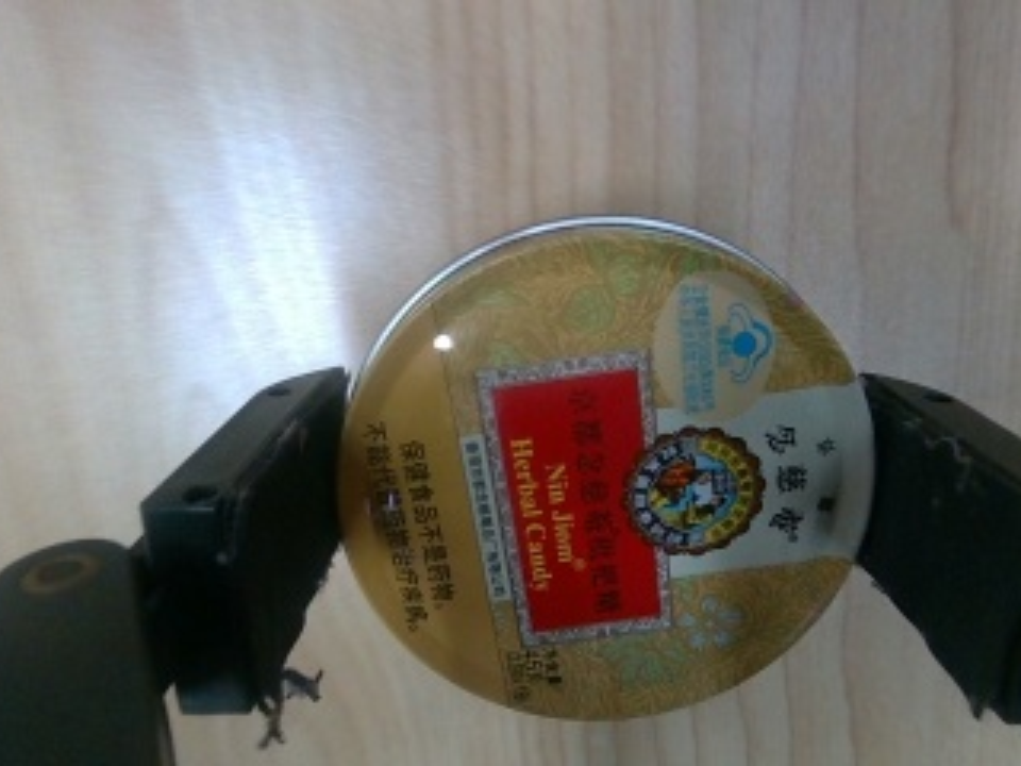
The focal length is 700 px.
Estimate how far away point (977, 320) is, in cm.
11.8
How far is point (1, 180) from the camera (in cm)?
10.8
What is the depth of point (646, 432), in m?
0.081
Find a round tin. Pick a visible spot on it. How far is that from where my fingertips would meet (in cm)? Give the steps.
Where the fingertips would meet: pixel (580, 423), depth ≈ 11.2 cm
Round tin: pixel (607, 458), depth ≈ 8.2 cm
Ahead = object depth - fingertip depth = 8.2 - 11.2 = -3.0 cm
Right of the fingertips ≈ 0.1 cm
Down from the fingertips ≈ 0.2 cm
Distance = √(ahead² + right² + down²) = √((-3.0)² + 0.1² + 0.2²) = 3.0 cm
